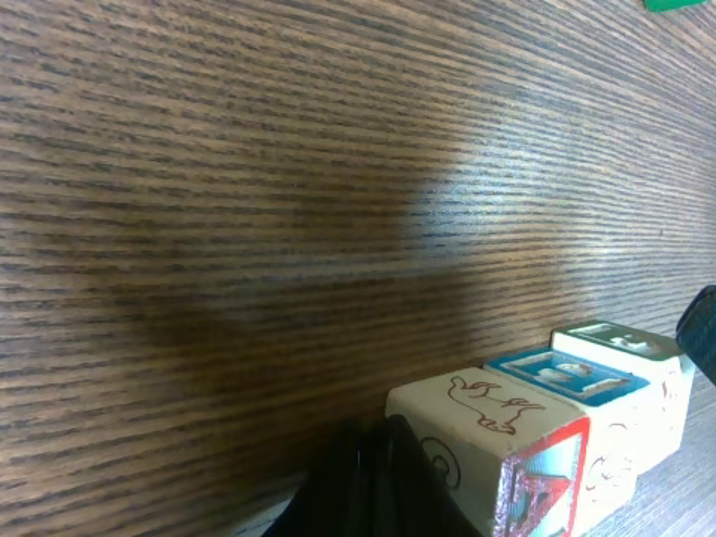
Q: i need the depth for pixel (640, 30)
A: Approximately 6in.
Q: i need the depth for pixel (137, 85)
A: Approximately 3in.
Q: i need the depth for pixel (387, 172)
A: Approximately 4in.
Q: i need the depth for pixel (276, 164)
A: Approximately 3in.
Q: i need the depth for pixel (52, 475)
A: Approximately 3in.
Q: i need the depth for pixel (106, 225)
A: Approximately 3in.
